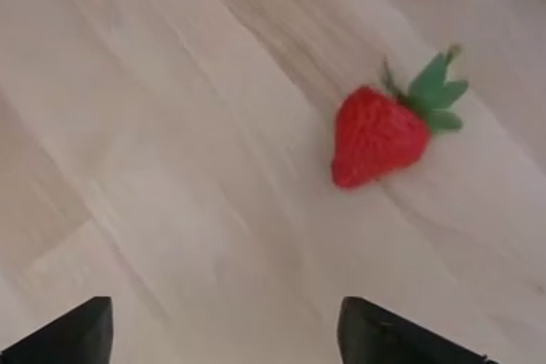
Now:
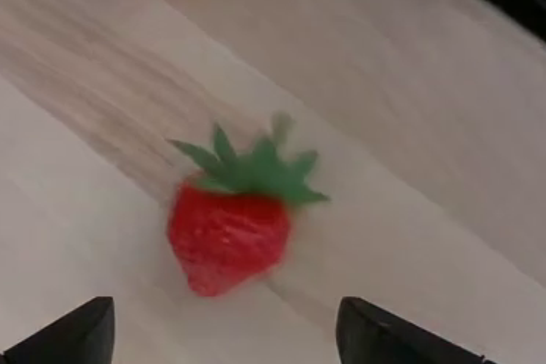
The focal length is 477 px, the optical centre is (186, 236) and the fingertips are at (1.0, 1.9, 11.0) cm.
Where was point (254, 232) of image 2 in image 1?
[404, 132]
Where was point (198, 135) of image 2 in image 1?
[361, 70]
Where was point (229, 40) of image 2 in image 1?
[406, 9]
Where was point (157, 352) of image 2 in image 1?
[289, 231]
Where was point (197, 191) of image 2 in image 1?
[369, 89]
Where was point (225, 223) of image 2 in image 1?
[384, 119]
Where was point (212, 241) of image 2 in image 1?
[369, 131]
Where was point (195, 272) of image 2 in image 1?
[350, 155]
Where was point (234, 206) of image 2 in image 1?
[397, 107]
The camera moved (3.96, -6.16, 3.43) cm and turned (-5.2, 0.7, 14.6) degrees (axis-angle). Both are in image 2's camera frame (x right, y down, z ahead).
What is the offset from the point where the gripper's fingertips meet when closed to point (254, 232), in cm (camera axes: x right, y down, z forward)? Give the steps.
In image 1: (404, 132)
Lens distortion: small
Corrected for the turn = (404, 132) rotated by (5.2, -0.7, -14.6) degrees = (364, 34)
Shift in y = 34 − 232 = -198 px
Pixels from centre = 34 − 236 = -202 px
Depth = (focal length × move down − pixels from centre × move ahead) / shift = (477 × (-6.16) − (-202) × 3.43) / (-198) = (-2938.32 − (-692.86)) / (-198) = -2245.46 / (-198) = 11.3 cm
Right of the camera = (x − centre x) × depth / focal length = (254 − 186) × 11.3 / 477 = 1.6 cm
Down from the camera = (y − centre y) × depth / focal length = (232 − 236) × 11.3 / 477 = -0.1 cm
Offset = (right, down, depth) − fingertips = (1.6, -0.1, 11.3) − (1.0, 1.9, 11.0) = (0.6, -2.0, 0.3) cm
Between the fingers? maybe
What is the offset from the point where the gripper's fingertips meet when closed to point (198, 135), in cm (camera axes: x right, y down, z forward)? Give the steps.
In image 1: (361, 70)
Lens distortion: small
Corrected for the turn = (361, 70) rotated by (5.2, -0.7, -14.6) degrees = (307, -19)
Shift in y = -19 − 135 = -154 px
Pixels from centre = -19 − 236 = -255 px
Depth = (focal length × move down − pixels from centre × move ahead) / shift = (477 × (-6.16) − (-255) × 3.43) / (-154) = (-2938.32 − (-874.65)) / (-154) = -2063.67 / (-154) = 13.4 cm
Right of the camera = (x − centre x) × depth / focal length = (198 − 186) × 13.4 / 477 = 0.3 cm
Down from the camera = (y − centre y) × depth / focal length = (135 − 236) × 13.4 / 477 = -2.8 cm
Offset = (right, down, depth) − fingertips = (0.3, -2.8, 13.4) − (1.0, 1.9, 11.0) = (-0.7, -4.7, 2.4) cm
Between the fingers? no
